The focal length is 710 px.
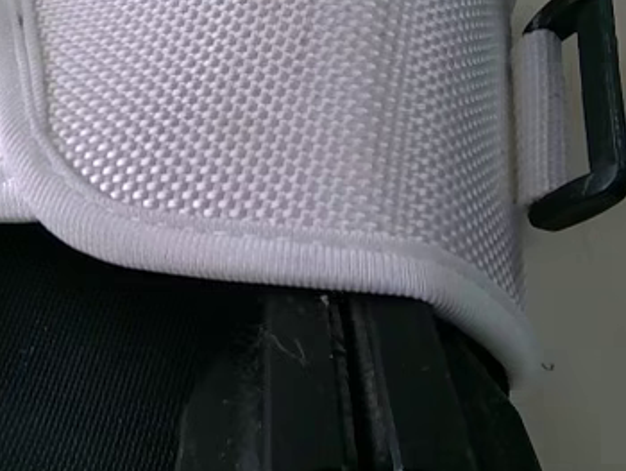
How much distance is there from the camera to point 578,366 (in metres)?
0.111

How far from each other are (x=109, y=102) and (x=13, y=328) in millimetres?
34

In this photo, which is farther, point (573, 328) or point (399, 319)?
point (573, 328)

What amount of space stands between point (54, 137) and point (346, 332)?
0.150 feet

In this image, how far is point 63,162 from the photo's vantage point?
86 millimetres

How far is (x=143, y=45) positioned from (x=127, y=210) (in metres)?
0.023

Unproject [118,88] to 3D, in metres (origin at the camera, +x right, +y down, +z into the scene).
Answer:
(-0.025, -0.019, 0.087)

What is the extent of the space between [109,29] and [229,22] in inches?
0.65

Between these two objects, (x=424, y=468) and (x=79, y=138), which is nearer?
(x=424, y=468)

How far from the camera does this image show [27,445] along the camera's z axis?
8.9 centimetres

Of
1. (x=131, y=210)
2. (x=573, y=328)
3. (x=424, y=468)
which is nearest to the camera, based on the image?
(x=424, y=468)

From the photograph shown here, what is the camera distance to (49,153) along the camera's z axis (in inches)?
3.42

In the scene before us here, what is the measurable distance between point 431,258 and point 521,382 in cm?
3.3

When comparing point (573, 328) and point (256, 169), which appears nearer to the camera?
point (256, 169)

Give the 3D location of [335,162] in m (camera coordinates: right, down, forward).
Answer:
(0.002, -0.008, 0.080)

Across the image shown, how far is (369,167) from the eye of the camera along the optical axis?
0.080 meters

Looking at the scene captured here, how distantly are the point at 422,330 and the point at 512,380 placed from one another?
33mm

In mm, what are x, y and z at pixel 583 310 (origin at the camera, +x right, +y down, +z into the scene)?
(44, 12, 118)

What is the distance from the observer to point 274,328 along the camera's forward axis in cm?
6.9

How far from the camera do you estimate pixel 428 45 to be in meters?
0.089

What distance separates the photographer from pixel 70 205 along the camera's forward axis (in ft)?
0.276

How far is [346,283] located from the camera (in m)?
0.074

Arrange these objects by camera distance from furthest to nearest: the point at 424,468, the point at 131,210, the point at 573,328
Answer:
1. the point at 573,328
2. the point at 131,210
3. the point at 424,468
